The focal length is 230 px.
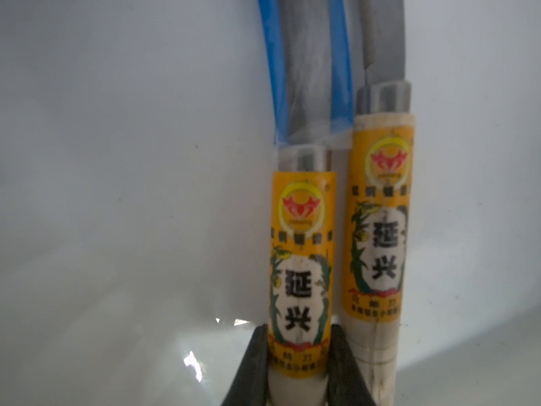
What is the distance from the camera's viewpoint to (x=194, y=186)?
8.7cm

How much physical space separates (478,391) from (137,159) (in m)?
0.199

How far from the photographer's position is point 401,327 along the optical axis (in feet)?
0.351

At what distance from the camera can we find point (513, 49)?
8.0cm

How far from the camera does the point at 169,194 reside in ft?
0.286

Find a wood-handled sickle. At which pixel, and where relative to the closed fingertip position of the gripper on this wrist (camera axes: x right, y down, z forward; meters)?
[301,253], offset (0.001, -0.039, -0.029)

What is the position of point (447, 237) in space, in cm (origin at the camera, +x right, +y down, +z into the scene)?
(8.1, 1.5, 9.7)

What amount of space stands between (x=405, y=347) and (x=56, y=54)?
0.177 m

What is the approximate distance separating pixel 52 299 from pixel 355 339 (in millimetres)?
115

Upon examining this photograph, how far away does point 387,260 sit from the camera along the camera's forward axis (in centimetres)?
7.1

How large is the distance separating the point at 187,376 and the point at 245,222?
0.077 metres

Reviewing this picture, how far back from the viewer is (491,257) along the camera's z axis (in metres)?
0.100

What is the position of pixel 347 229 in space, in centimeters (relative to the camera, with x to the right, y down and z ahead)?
(2.7, 0.9, 7.7)

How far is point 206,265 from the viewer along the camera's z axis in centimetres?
9.7

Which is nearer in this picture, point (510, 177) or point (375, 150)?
point (375, 150)

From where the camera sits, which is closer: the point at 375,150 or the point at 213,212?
the point at 375,150

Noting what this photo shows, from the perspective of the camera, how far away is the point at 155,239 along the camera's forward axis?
3.60 inches
